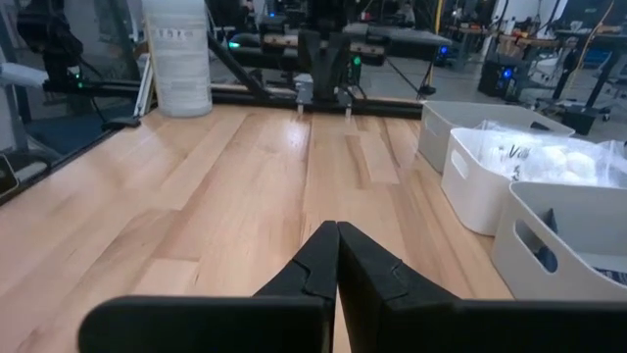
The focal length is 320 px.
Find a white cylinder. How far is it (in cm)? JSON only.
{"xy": [174, 18], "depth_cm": 54.4}
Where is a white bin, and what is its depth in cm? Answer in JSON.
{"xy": [468, 116], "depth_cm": 56.2}
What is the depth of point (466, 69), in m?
5.432
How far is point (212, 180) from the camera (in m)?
0.427
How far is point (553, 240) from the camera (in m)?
0.238
